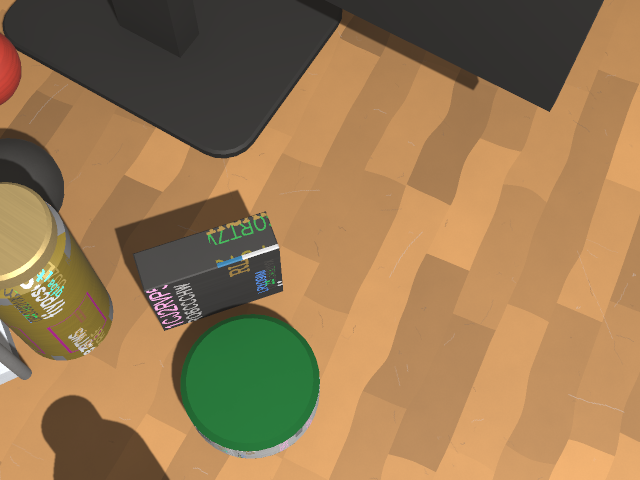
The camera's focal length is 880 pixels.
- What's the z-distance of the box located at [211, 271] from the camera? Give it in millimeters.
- 517 millimetres from the camera.
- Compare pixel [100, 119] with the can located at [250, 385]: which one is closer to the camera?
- The can located at [250, 385].
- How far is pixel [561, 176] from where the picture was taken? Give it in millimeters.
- Depth: 628 millimetres.
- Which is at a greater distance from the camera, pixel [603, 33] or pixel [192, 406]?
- Pixel [603, 33] is further away.
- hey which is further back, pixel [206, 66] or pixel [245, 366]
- It would be pixel [206, 66].
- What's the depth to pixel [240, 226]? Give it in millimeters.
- The camera is 525 millimetres from pixel [240, 226].
